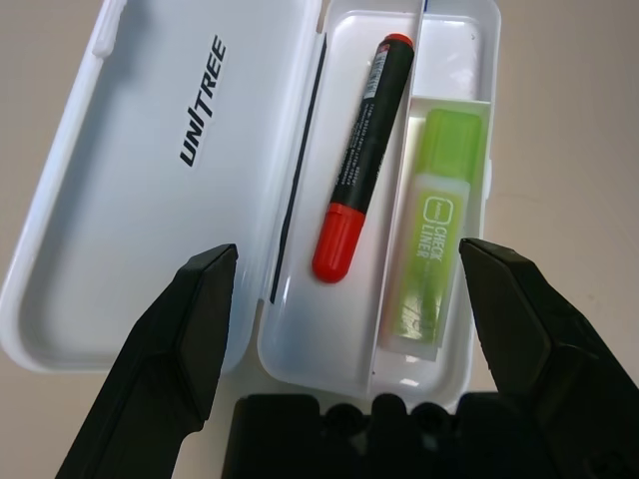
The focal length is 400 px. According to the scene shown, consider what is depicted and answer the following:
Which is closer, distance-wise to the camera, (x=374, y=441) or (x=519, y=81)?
(x=374, y=441)

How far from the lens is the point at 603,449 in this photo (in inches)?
2.59

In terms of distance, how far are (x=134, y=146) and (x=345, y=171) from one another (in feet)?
0.276

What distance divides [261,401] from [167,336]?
0.081ft

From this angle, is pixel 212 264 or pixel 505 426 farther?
pixel 212 264

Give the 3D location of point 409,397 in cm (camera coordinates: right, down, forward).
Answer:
(3.5, 6.1, 15.3)

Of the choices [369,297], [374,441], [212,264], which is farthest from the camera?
[369,297]

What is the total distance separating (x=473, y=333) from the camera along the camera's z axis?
16.0 centimetres

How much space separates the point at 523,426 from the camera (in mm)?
62

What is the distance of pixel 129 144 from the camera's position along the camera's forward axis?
0.119m

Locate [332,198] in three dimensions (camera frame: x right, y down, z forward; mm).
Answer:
(5, -18, 168)

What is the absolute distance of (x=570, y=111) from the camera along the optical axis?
0.604 ft

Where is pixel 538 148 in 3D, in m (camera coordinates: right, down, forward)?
(0.100, -0.043, 0.180)

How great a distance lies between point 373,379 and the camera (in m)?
0.157

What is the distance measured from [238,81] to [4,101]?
0.506 ft

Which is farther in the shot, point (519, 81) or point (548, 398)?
point (519, 81)

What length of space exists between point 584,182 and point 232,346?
6.64 inches

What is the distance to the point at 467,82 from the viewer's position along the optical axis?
188 mm

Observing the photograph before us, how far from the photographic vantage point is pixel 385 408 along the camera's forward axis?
0.219 feet

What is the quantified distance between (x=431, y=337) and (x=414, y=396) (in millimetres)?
24

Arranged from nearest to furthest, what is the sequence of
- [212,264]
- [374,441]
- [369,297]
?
[374,441] < [212,264] < [369,297]

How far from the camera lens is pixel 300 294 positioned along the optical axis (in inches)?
6.61

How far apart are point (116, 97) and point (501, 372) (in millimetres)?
130
